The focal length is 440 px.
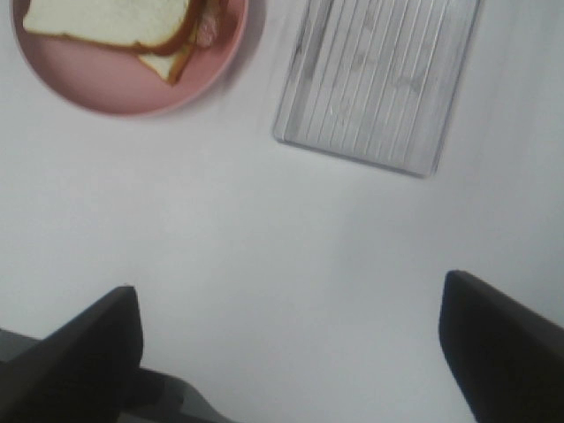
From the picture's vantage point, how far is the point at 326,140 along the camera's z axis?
0.393m

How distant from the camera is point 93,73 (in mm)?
398

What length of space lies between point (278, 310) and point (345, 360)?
0.072 meters

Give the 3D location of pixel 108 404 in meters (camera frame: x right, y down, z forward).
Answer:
(-0.039, 0.043, 0.101)

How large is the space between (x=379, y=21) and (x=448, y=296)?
340mm

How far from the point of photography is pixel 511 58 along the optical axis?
0.387m

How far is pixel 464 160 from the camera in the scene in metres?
0.389

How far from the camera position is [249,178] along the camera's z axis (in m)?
0.397

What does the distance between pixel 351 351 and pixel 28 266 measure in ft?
0.977

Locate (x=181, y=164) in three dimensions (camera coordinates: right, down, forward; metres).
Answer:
(-0.091, -0.043, 0.398)

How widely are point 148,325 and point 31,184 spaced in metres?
0.166

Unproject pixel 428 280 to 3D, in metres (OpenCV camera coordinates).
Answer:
(0.128, 0.061, 0.391)

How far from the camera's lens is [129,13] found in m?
0.343

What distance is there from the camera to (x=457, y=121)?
38.9 centimetres

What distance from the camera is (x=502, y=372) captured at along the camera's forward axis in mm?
92

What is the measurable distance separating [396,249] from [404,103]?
0.129 meters

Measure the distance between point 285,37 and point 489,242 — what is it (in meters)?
0.255

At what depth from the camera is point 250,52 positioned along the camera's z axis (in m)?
0.396
